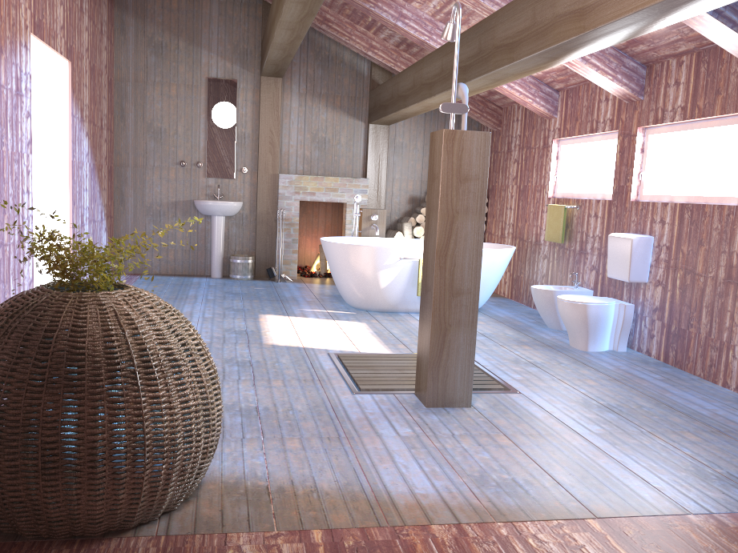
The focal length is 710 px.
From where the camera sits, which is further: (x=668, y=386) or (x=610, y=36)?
(x=668, y=386)

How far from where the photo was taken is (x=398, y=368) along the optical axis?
15.1 feet

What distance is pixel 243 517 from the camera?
2449mm

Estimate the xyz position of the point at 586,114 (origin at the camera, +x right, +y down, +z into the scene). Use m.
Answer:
(1.98, -1.48, 6.54)

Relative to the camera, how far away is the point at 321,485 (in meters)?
2.75

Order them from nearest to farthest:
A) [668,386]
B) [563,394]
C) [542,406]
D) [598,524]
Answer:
1. [598,524]
2. [542,406]
3. [563,394]
4. [668,386]

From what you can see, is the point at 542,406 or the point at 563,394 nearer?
the point at 542,406

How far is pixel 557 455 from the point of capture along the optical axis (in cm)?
322

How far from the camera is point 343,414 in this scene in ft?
11.9

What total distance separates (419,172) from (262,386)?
5.69 m

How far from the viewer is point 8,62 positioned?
14.9ft

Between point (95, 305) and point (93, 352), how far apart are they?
20 cm

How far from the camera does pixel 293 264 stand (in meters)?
8.87

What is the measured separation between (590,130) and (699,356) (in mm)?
2467

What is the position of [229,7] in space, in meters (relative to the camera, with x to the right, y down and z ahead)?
(-1.67, -3.23, 8.53)

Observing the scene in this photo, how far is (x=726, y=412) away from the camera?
405 cm

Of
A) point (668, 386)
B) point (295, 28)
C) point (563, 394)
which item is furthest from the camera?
point (295, 28)

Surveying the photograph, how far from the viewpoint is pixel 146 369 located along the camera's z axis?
227 centimetres

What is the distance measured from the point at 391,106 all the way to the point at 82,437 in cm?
619

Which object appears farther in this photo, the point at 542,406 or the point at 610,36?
the point at 542,406

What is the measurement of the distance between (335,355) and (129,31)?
18.1 feet

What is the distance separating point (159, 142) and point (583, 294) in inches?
208

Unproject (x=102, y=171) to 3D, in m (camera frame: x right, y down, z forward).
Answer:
(-2.93, -1.15, 7.77)
